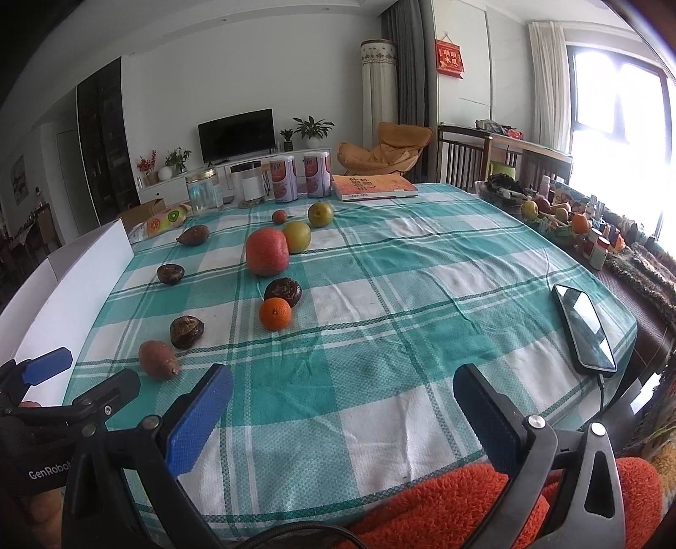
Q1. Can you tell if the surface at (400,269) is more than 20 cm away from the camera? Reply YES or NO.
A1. YES

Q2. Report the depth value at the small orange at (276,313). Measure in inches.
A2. 10.4

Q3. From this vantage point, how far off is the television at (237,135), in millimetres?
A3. 2360

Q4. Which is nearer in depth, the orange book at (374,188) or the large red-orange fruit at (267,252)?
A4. large red-orange fruit

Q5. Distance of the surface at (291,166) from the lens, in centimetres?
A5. 58.7

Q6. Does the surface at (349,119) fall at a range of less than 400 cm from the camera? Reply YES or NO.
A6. YES

